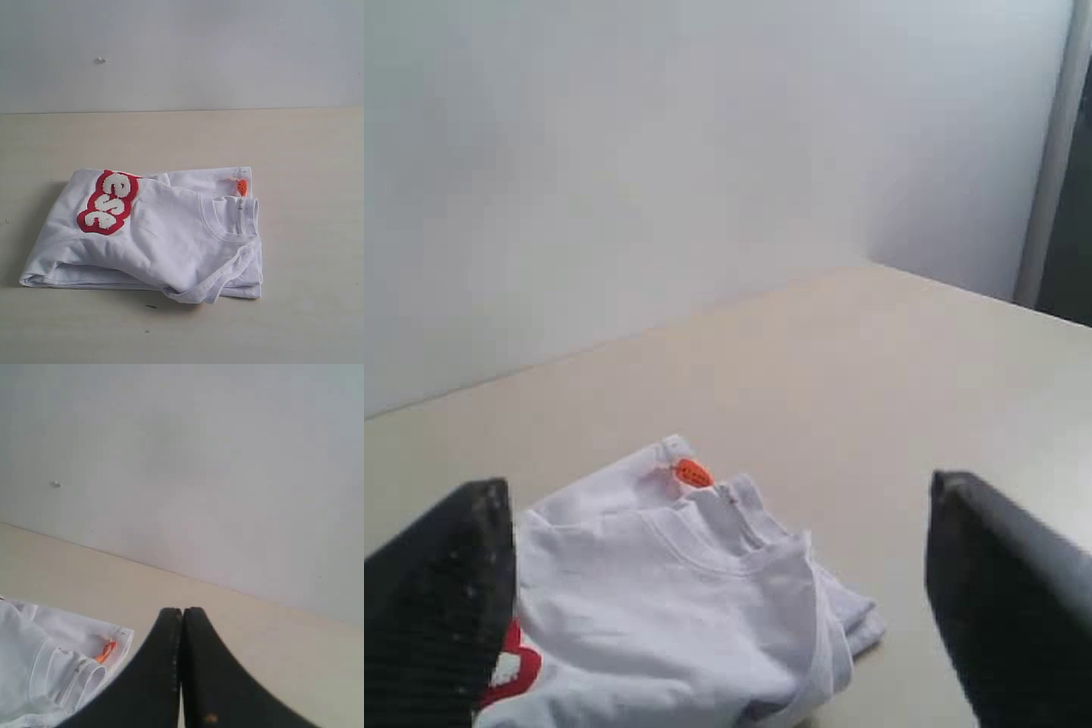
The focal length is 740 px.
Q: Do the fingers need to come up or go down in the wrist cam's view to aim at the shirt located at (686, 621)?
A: It has to go down to point at the shirt located at (686, 621).
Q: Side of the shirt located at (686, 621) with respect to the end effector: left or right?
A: That's left.
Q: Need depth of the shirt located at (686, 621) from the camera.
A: Roughly 44.6 centimetres from the viewpoint.
